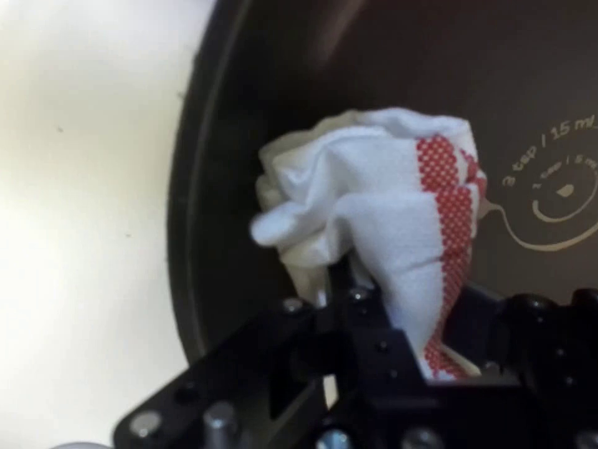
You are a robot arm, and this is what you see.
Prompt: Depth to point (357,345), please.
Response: It's roughly 99 mm from the lens.

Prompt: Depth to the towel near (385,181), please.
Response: It's roughly 131 mm from the lens.

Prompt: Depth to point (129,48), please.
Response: It's roughly 149 mm from the lens.

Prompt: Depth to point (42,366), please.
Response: It's roughly 204 mm from the lens.

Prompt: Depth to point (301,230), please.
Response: It's roughly 145 mm from the lens.

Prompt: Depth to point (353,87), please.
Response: It's roughly 165 mm from the lens.

